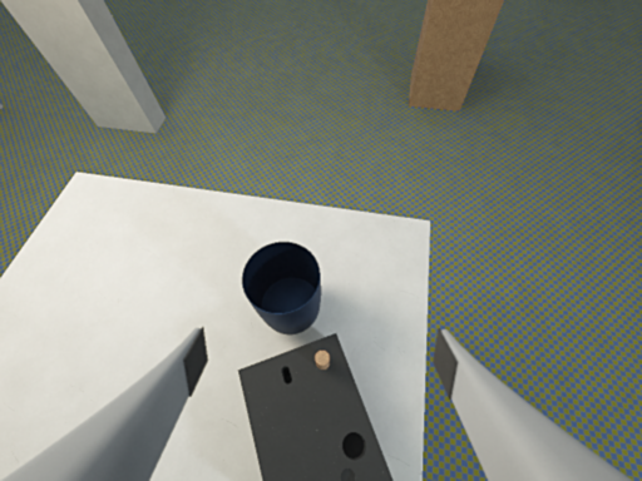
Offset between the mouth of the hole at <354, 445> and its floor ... 0.031 meters
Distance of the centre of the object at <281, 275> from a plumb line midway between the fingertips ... 0.172 meters
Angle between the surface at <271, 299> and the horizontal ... 1°
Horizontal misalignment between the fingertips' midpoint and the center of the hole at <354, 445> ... 0.057 meters
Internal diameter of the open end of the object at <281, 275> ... 0.110 meters
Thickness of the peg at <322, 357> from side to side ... 0.018 meters
